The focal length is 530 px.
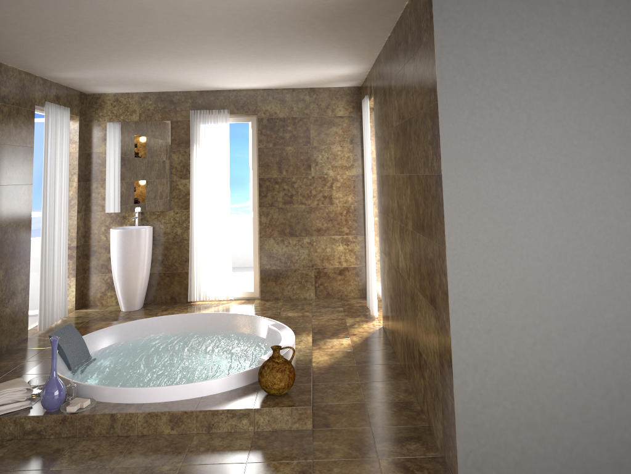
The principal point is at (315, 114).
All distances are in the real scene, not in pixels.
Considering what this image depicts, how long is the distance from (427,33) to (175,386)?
100.0 inches

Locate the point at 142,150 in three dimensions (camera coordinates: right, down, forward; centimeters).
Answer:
(-208, 44, 640)

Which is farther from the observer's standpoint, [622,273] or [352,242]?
[352,242]

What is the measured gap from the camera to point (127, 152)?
6.39 meters

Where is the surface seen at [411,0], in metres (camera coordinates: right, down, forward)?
(0.58, -0.69, 3.23)

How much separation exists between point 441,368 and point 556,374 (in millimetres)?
539

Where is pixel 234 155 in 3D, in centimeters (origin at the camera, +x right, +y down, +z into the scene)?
(-338, 170, 2221)

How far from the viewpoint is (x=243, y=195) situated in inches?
876

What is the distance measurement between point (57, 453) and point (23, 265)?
2533mm

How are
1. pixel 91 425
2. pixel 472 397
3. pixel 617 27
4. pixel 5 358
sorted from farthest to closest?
pixel 5 358
pixel 91 425
pixel 617 27
pixel 472 397

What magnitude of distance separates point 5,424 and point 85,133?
12.6ft

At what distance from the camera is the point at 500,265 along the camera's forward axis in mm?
2547

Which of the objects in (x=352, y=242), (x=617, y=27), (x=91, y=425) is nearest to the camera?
(x=617, y=27)

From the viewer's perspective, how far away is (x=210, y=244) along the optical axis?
20.6ft

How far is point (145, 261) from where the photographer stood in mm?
5950

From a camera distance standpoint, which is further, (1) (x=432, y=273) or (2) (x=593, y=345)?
(1) (x=432, y=273)

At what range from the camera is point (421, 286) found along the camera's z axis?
10.4ft

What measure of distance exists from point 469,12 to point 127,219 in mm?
5029

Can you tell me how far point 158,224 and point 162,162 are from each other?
2.39 feet

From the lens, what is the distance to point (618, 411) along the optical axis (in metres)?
2.48

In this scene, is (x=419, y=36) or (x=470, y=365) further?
(x=419, y=36)

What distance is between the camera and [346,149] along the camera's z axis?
6.42m

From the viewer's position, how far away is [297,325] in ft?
15.5
